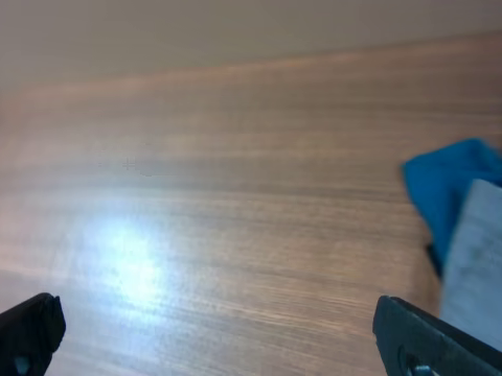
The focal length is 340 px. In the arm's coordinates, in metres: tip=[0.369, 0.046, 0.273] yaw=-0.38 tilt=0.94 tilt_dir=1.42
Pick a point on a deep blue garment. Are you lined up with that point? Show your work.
Deep blue garment: at (441, 171)
Spot straight below the gripper: (304, 348)
Offset right in the picture ≈ 0.163 m
Offset up in the picture ≈ 0.169 m
Picture right, in the arm's axes = (cos(yaw), sin(yaw)) = (cos(-0.38), sin(-0.38)) = (0.929, -0.371)
Picture up, in the arm's axes = (-sin(yaw), cos(yaw)) = (0.371, 0.929)
Move = offset right × picture right + offset up × picture up = 0.163 × (0.929, -0.371) + 0.169 × (0.371, 0.929) = (0.214, 0.097) m
Goal = tip + move = (0.369, 0.046) + (0.214, 0.097) = (0.583, 0.143) m
Distance to move = √(0.214² + 0.097²) = 0.235 m
Lined up (within 0.02 m)? 0.235 ≥ 0.02, so no
